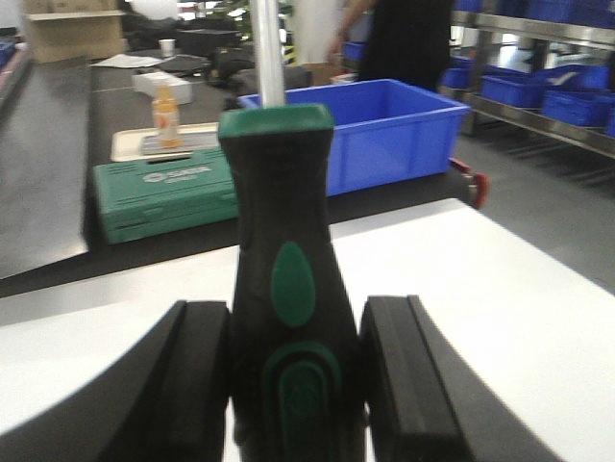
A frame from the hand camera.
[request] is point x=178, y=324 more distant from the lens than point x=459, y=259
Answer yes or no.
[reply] no
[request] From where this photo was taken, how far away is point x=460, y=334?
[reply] 755 mm
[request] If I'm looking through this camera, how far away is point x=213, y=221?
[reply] 1007 mm
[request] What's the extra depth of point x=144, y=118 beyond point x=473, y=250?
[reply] 681 mm
